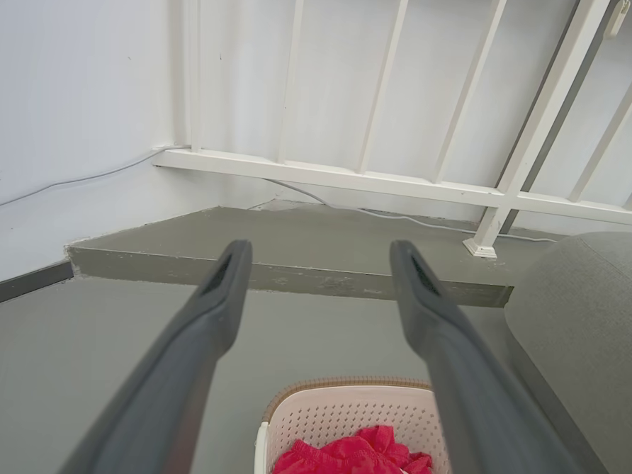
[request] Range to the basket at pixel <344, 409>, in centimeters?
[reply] The camera sees the basket at pixel <344, 409> at a depth of 48.3cm.
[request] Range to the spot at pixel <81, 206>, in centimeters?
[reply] The camera sees the spot at pixel <81, 206> at a depth of 65.6cm.
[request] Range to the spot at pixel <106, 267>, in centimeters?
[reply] The camera sees the spot at pixel <106, 267> at a depth of 71.0cm.
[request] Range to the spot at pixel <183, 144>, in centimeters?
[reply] The camera sees the spot at pixel <183, 144> at a depth of 74.7cm.
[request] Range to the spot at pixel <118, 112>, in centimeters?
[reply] The camera sees the spot at pixel <118, 112> at a depth of 62.2cm.
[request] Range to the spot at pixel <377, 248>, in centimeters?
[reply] The camera sees the spot at pixel <377, 248> at a depth of 87.8cm.
